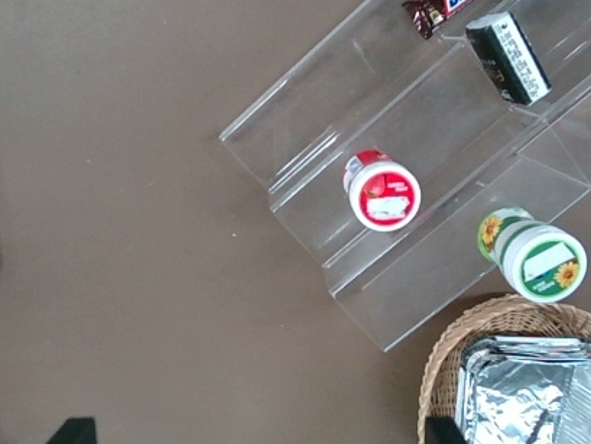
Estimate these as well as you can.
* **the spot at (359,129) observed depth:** 579 mm
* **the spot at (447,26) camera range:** 520 mm
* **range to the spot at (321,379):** 668 mm
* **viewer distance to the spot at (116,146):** 584 mm
